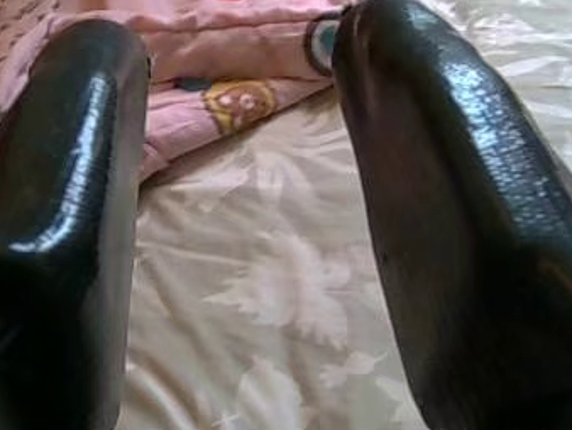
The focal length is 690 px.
Is the point at (444,48) or is the point at (253,330) the farther one from the camera?
Answer: the point at (253,330)
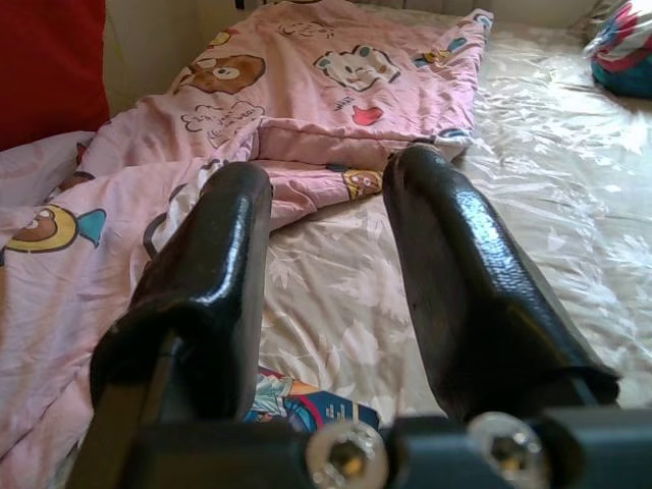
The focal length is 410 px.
Is the point at (481,177) or is the point at (110,361) the farther one from the camera?
Answer: the point at (481,177)
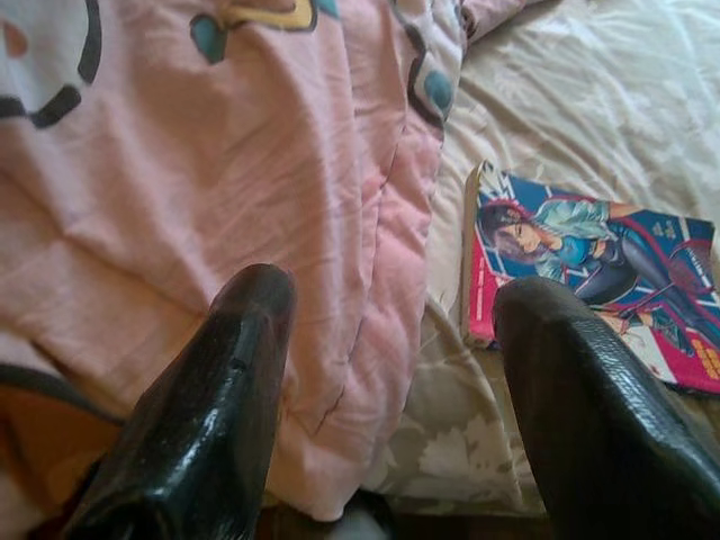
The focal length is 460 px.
Is the point at (696,232) or is the point at (399,100) the farther one from the camera?
Answer: the point at (696,232)
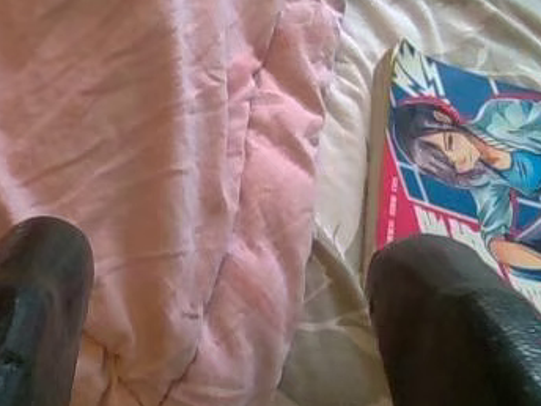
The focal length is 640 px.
Is the point at (497,0) or is the point at (464,346) the farther one from the camera?
Answer: the point at (497,0)
